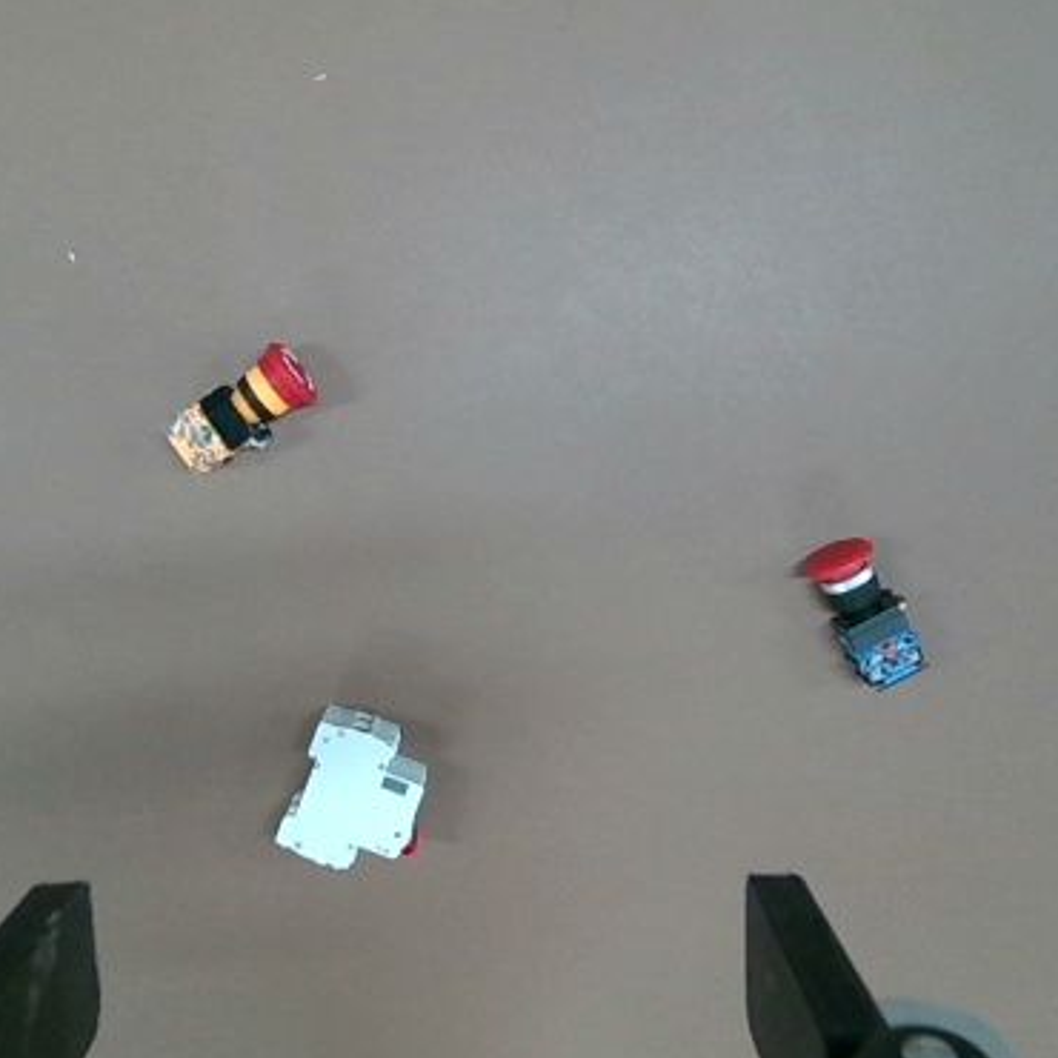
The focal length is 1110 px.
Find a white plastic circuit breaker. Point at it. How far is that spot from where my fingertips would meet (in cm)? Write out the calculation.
Where the fingertips would meet: at (419, 899), depth ≈ 16.4 cm
White plastic circuit breaker: at (361, 793), depth ≈ 59.7 cm
Ahead = object depth − fingertip depth = 59.7 − 16.4 = 43.3 cm
Right of the fingertips ≈ -6.0 cm
Down from the fingertips ≈ 10.1 cm
Total distance = √(ahead² + right² + down²) = √(43.3² + (-6.0)² + 10.1²) = 44.9 cm
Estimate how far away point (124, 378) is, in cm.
60.9
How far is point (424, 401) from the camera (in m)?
0.611
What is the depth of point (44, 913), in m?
0.137
